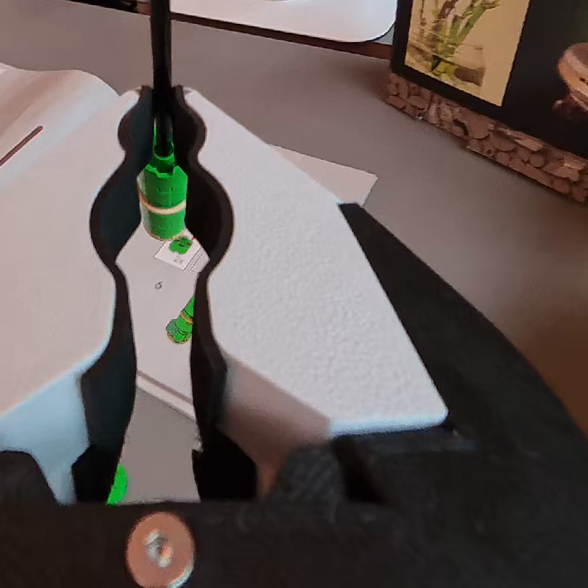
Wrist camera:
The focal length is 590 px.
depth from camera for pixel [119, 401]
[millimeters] 81 millimeters
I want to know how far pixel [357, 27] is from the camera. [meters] 0.449 meters
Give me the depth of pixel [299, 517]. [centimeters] 6.0 centimeters
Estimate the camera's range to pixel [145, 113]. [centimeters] 11.6 centimeters
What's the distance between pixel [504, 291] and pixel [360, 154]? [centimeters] 11.4 centimeters
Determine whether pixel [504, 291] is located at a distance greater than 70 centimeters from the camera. No
